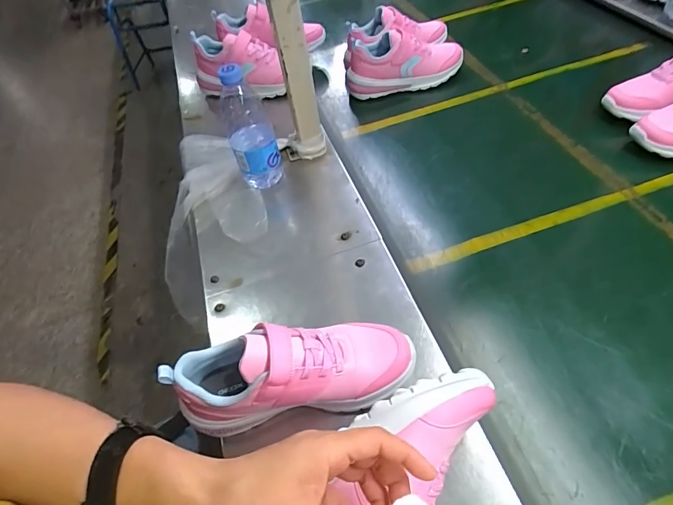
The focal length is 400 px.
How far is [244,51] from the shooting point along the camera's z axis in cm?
82.7

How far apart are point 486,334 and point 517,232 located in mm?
188

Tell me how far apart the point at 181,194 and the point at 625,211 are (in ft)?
2.35

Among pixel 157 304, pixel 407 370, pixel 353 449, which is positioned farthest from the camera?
pixel 157 304

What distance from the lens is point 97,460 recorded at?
0.26m

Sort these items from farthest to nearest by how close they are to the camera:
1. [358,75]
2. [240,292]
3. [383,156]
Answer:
1. [358,75]
2. [383,156]
3. [240,292]

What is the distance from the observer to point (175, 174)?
188.2cm

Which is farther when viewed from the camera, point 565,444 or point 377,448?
point 565,444

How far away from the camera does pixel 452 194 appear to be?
675 mm

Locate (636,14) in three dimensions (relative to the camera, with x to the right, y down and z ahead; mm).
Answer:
(802, -636, 1065)

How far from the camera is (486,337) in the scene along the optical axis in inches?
20.03

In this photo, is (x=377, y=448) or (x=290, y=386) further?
(x=290, y=386)

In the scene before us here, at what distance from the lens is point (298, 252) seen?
606mm

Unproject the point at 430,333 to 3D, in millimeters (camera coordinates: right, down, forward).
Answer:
(120, 103, 506)

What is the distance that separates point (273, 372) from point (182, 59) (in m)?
1.14

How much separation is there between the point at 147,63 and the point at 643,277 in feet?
9.15

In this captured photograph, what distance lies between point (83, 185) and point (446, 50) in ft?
6.16

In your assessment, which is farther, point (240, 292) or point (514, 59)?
point (514, 59)

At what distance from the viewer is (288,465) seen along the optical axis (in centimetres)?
24.2

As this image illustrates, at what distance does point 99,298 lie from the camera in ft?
4.93

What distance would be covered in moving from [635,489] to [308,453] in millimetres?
363

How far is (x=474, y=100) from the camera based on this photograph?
860mm

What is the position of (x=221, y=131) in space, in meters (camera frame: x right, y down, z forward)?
(-0.232, -0.244, 0.804)
